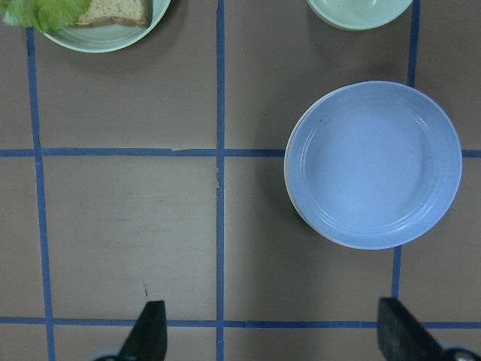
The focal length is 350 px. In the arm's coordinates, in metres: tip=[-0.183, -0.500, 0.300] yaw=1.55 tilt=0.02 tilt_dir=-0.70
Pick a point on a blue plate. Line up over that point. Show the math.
Blue plate: at (373, 161)
Going straight down, the gripper lands at: (255, 195)
Gap right in the picture ≈ 0.153 m
Gap up in the picture ≈ 0.046 m
Picture right, in the arm's axes = (cos(yaw), sin(yaw)) = (cos(1.55), sin(1.55)) = (0.021, 1.000)
Picture up, in the arm's axes = (-sin(yaw), cos(yaw)) = (-1.000, 0.021)
Move = gap right × picture right + gap up × picture up = 0.153 × (0.021, 1.000) + 0.046 × (-1.000, 0.021) = (-0.043, 0.154) m
Goal = tip + move = (-0.183, -0.500) + (-0.043, 0.154) = (-0.226, -0.346) m
Length of the move = √((-0.043)² + 0.154²) = 0.160 m
Lined up to begin with (within 0.02 m)? 0.160 ≥ 0.02, so no
